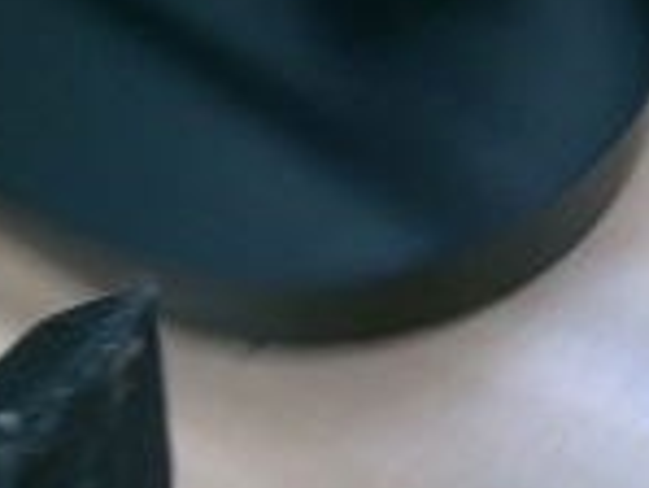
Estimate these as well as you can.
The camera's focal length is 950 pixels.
* **the spot at pixel (115, 228) distance from viewpoint (cm):** 20
* **the spot at pixel (594, 416) depth value (cm):** 17
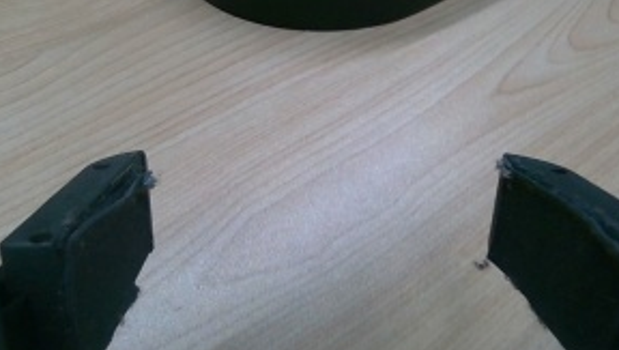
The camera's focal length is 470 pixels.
* **the spot at pixel (527, 336) distance from viewpoint (cm):** 13
* **the spot at pixel (454, 187) depth value (cm):** 16
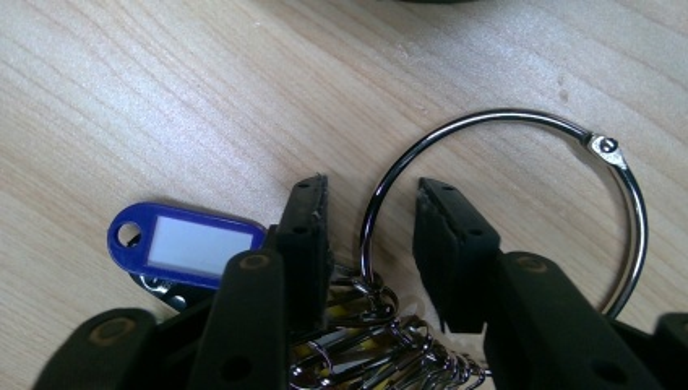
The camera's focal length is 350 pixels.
* **the spot at pixel (656, 155) distance from viewpoint (cm):** 10
* **the spot at pixel (299, 52) depth value (cm):** 10
